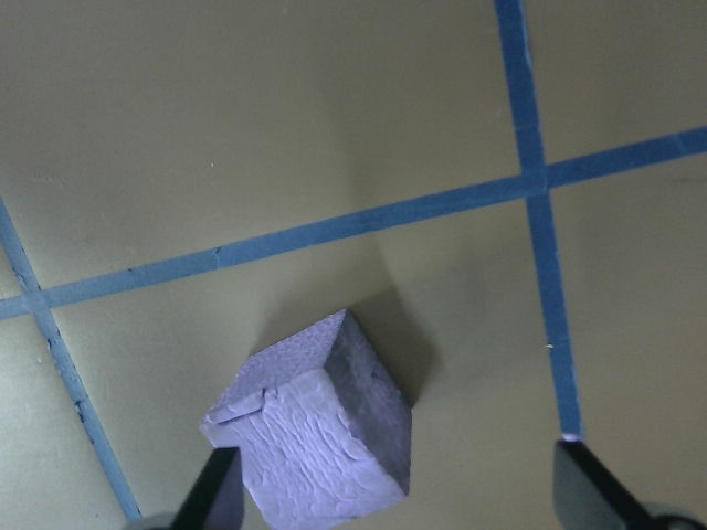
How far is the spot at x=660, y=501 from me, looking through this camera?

9.7 inches

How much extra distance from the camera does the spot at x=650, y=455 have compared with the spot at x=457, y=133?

1.4 inches

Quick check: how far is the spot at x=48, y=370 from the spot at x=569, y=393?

10.1 inches

